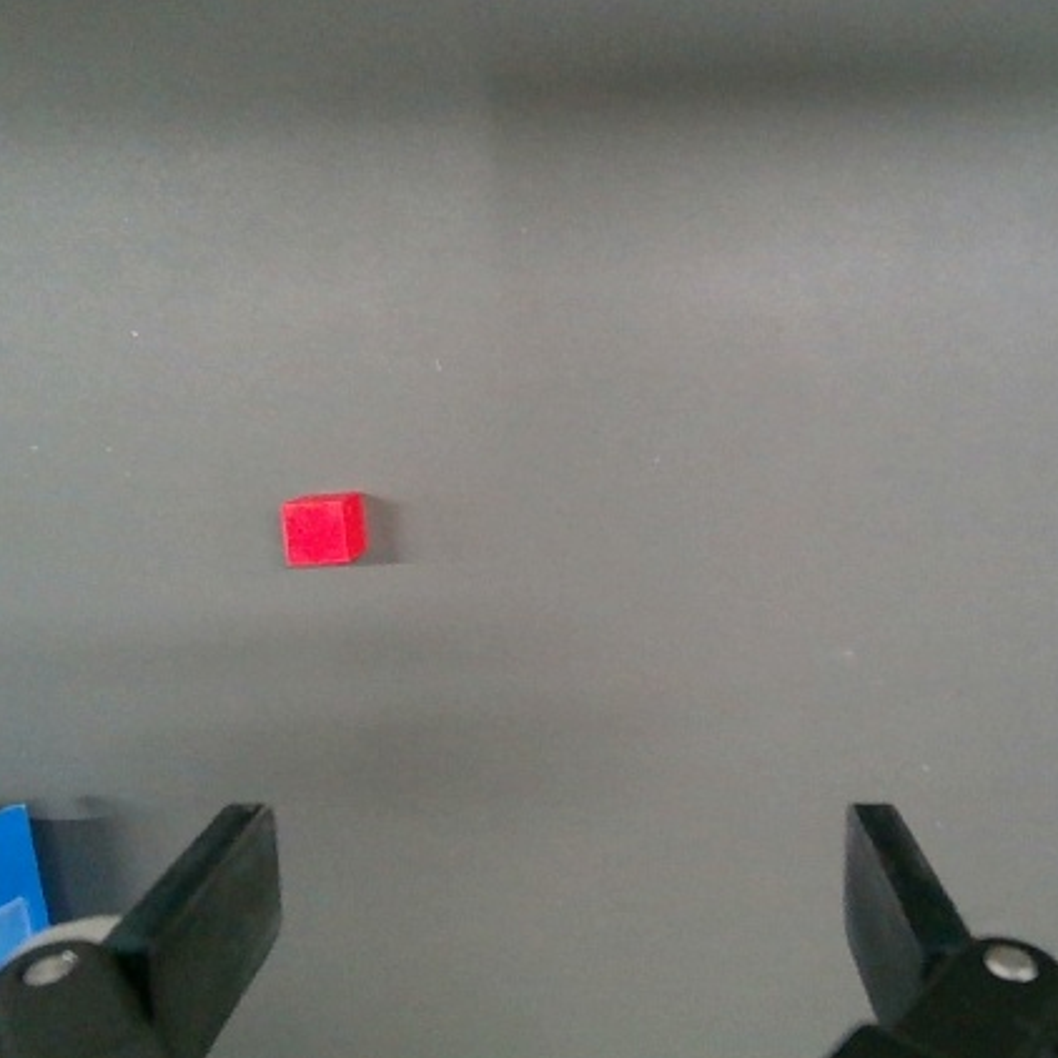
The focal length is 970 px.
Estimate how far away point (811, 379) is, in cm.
55.5
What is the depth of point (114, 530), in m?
0.576
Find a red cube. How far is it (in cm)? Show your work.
Location: (324, 525)
Opposite edges: (285, 533), (365, 527)
Size in pixels = sqrt((365 - 285)^2 + (533 - 527)^2) = 80 px
True size ≈ 4.5 cm
Distance = focal length * true size / size in pixels = 970 * 4.5 / 80 = 54.6 cm
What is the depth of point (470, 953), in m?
0.604
